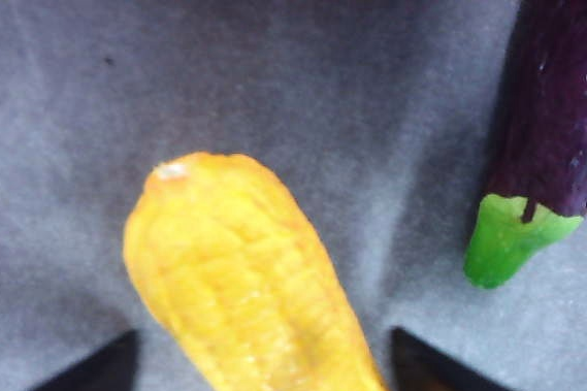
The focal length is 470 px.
The jaws are nearer to one of the yellow corn cob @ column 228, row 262 and the eggplant, namely the yellow corn cob.
